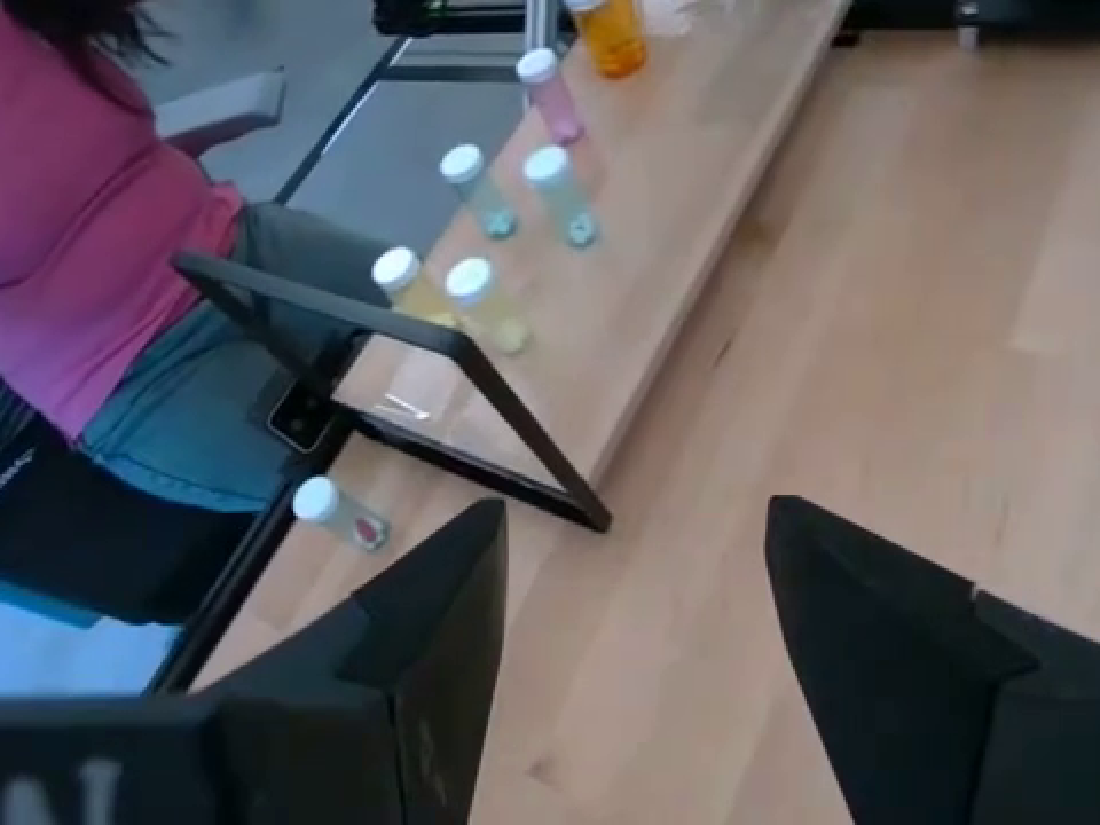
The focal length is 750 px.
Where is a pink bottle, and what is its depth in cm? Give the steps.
Pixel: (539, 67)
Endpoints: (531, 51), (567, 142)
Apparent span = sqrt((567 - 531)^2 + (142 - 51)^2) = 98 px
Actual span: about 6.5 cm
Distance = focal length * actual span / apparent span = 750 * 6.5 / 98 = 49.7 cm
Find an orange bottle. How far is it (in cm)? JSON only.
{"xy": [619, 65], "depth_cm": 53.6}
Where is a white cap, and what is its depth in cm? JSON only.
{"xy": [473, 273], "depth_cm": 39.7}
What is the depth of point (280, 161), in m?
2.37
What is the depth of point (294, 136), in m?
2.41
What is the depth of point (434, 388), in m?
0.45
